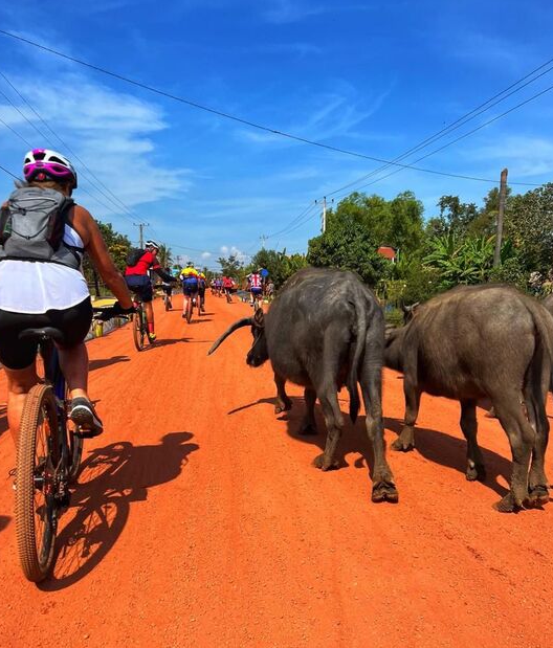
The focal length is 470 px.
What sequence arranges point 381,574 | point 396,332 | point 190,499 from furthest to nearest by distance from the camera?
point 396,332, point 190,499, point 381,574

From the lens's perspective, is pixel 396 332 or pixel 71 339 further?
pixel 396 332

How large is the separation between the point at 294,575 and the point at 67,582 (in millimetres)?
1301

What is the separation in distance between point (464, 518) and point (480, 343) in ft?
4.59

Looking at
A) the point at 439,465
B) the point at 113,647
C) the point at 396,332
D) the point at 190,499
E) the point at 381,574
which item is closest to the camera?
the point at 113,647

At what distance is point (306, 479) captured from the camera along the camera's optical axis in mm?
4111

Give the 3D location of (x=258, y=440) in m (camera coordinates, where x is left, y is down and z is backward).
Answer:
(0.20, 1.26, -5.09)

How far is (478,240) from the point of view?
72.4 ft

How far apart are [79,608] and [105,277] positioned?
1.98m

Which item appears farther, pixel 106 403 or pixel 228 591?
pixel 106 403

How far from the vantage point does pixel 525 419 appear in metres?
3.78

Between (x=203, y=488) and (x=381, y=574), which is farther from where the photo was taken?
(x=203, y=488)

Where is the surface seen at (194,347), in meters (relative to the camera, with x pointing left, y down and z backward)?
(1.94, 0.54, -11.08)

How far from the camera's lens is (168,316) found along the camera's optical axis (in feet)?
65.8

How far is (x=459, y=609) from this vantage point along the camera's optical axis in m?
2.54

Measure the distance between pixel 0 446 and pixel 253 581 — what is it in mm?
3339

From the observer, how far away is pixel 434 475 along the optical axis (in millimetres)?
4395

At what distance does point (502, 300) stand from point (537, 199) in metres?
32.6

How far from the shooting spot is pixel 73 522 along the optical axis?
3284mm

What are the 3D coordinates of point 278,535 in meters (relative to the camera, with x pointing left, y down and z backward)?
(-0.01, 1.45, -3.22)

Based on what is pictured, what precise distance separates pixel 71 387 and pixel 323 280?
252 cm

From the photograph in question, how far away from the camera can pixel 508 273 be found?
17645 mm

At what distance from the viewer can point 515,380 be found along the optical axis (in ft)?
12.4
